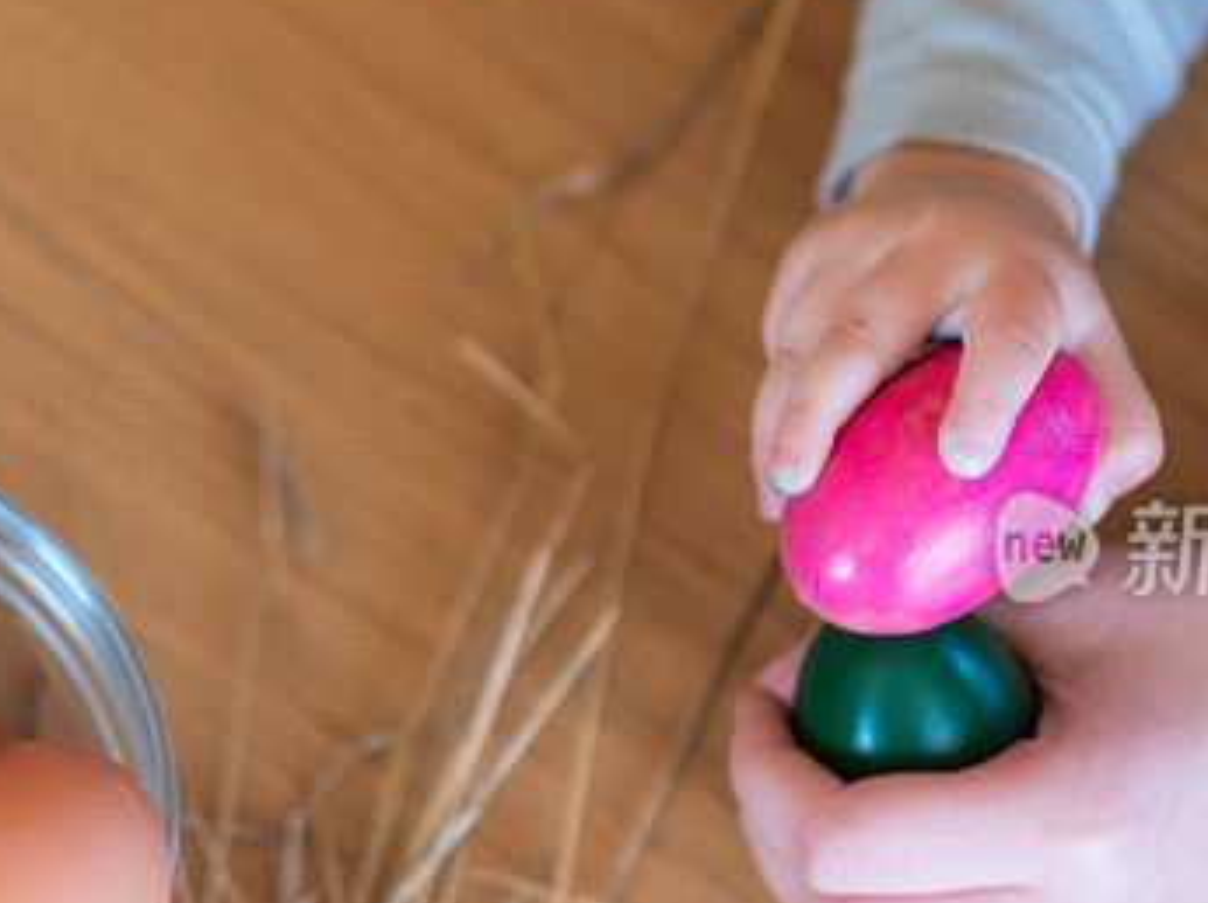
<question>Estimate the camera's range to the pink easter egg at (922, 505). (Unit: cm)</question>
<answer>Somewhere near 53.9 cm.</answer>
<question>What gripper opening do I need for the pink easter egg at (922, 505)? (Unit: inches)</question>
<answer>Around 1.5 in, I'd say.</answer>
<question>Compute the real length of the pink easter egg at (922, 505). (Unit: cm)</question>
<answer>It's 6.1 cm long.</answer>
